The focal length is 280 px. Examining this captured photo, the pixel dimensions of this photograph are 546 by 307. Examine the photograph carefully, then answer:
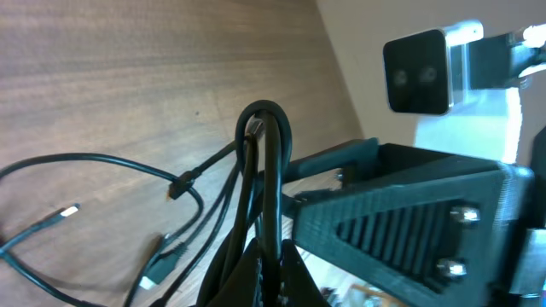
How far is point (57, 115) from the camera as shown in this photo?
30.0 centimetres

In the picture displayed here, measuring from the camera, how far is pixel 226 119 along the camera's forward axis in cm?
46.7

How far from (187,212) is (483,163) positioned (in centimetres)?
35.5

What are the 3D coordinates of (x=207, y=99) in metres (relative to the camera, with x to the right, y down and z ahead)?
(-0.107, -0.089, 0.448)

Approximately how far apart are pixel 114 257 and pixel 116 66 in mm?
237

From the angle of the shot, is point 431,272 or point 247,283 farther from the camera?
point 431,272

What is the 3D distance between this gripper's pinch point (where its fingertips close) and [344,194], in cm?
3.3

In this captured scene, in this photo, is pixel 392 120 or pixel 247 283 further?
pixel 392 120

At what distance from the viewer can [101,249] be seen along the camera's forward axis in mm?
305

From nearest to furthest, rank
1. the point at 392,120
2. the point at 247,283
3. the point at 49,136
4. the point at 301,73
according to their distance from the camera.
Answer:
the point at 247,283 < the point at 49,136 < the point at 301,73 < the point at 392,120

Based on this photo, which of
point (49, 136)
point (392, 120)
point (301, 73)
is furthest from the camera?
point (392, 120)

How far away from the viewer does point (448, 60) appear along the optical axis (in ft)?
0.410

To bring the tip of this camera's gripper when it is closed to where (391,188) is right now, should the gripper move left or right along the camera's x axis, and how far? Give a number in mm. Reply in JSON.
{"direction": "right", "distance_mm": 42}

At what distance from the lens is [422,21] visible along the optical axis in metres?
0.634

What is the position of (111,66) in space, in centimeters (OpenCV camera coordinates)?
(-20.7, -11.2, 35.0)

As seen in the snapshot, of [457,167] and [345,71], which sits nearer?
[457,167]

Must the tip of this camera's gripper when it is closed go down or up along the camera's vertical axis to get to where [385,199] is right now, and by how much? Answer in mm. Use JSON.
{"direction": "up", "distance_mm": 18}

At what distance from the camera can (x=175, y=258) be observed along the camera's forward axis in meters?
0.360

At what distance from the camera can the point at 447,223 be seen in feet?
0.329

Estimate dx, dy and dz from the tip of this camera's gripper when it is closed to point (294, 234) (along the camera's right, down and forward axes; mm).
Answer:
(8, -6, 1)

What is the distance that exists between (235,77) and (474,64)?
16.61 inches

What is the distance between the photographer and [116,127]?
0.341 m

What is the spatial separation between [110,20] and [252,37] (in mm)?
265

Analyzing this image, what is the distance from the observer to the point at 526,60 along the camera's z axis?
0.389 feet

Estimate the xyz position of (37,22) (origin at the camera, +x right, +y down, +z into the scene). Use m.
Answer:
(-0.261, -0.146, 0.303)

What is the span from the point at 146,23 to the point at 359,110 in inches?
23.40

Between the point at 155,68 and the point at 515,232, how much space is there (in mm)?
418
